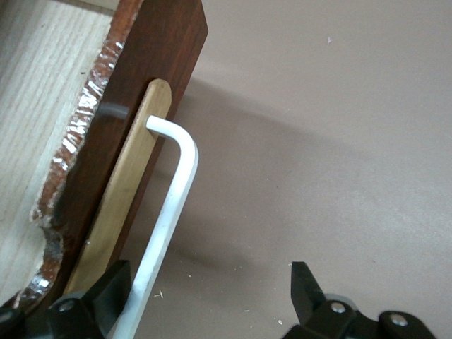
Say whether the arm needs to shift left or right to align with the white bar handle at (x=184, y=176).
left

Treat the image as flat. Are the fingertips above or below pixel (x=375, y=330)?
above

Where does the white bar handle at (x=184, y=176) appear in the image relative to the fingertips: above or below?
above

